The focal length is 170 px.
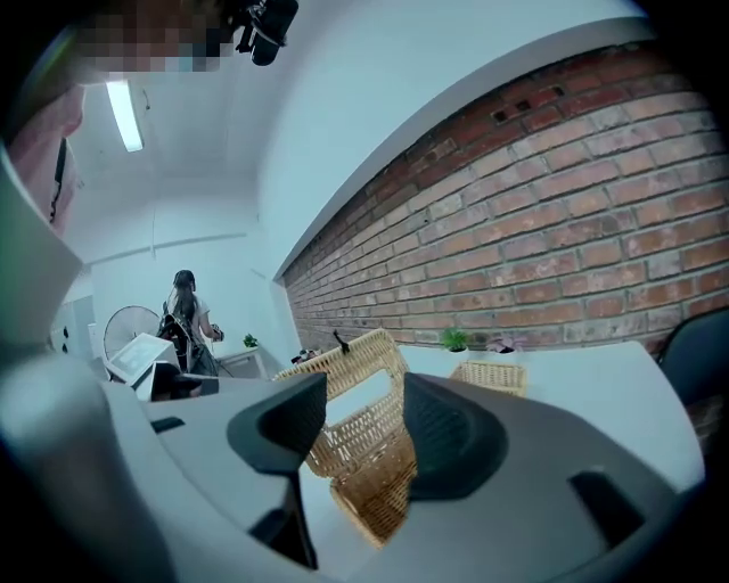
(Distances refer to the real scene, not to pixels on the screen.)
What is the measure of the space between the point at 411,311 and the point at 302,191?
0.82m

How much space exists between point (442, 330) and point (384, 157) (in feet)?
1.95

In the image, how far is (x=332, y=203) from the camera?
0.69m

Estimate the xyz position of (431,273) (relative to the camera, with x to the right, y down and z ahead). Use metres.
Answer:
(0.212, -0.043, 0.530)

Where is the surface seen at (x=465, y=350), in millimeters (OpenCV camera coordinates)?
(262, 165, 398)

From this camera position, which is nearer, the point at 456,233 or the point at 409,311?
the point at 456,233

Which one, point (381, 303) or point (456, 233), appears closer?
point (456, 233)

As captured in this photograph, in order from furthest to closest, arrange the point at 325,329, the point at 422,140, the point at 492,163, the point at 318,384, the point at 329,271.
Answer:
the point at 325,329 → the point at 329,271 → the point at 422,140 → the point at 492,163 → the point at 318,384

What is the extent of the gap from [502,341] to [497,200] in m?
0.34

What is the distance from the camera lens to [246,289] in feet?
5.69

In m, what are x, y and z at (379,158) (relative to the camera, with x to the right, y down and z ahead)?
(0.047, -0.411, 0.474)

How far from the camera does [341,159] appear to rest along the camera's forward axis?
0.55 m

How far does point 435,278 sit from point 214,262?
2.21 meters

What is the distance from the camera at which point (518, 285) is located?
1.112ft

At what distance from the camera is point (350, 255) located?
0.84m

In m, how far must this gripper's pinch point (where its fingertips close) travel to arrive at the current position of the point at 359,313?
0.77

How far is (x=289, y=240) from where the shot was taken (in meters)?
1.10

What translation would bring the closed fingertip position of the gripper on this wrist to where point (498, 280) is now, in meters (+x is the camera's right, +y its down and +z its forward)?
(0.349, -0.070, 0.271)

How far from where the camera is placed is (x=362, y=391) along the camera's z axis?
1.436ft

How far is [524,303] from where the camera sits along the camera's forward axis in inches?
13.10

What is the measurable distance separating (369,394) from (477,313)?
1.225 feet

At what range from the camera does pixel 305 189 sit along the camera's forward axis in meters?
0.79

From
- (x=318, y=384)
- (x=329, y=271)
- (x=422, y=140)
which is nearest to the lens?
(x=318, y=384)

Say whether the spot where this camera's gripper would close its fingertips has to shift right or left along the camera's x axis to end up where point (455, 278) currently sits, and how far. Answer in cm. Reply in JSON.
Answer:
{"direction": "right", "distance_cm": 27.1}

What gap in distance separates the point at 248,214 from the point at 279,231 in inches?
43.60

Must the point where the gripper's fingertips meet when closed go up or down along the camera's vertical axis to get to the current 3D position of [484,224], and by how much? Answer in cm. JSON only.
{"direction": "up", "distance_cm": 21.4}

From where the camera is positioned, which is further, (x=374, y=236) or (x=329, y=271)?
(x=329, y=271)
